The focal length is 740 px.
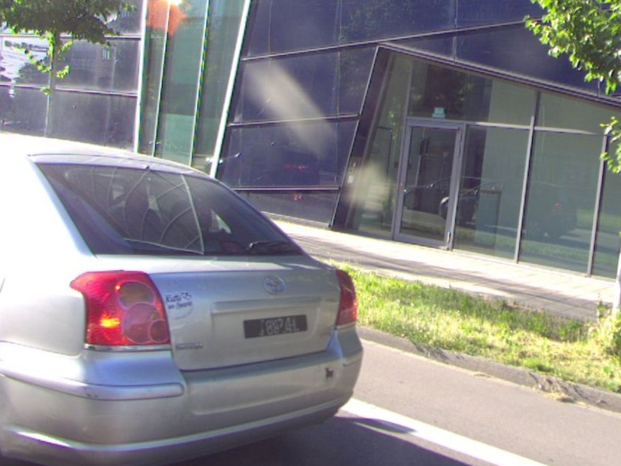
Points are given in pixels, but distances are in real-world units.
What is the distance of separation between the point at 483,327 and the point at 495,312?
0.72m

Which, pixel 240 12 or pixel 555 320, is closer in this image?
pixel 555 320

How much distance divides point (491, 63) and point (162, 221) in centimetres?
985

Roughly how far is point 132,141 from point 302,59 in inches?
226

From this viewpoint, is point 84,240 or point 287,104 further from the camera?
point 287,104

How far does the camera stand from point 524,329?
300 inches

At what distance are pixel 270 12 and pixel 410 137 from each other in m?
4.36

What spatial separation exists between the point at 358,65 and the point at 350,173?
2016 mm

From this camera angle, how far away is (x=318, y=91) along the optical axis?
15.1 meters

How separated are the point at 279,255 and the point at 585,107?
11205 millimetres

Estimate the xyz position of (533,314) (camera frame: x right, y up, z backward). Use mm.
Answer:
(2529, -900, -8247)

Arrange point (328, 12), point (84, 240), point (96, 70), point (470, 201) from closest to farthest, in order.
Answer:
point (84, 240), point (328, 12), point (96, 70), point (470, 201)

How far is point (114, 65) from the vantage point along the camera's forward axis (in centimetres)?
1962

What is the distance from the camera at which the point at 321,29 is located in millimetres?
15039

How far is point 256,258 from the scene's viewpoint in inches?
145

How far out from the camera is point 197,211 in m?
4.01

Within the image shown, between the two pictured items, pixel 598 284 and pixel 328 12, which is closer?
pixel 598 284

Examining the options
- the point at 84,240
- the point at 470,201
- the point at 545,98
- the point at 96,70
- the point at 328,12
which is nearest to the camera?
the point at 84,240

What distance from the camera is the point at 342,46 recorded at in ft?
48.1

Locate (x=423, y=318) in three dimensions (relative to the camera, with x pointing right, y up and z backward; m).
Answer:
(1.18, -0.86, -7.69)

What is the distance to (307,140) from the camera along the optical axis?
601 inches

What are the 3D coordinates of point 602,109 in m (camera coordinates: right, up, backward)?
(4.76, 1.94, -11.52)

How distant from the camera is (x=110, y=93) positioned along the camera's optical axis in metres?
19.7
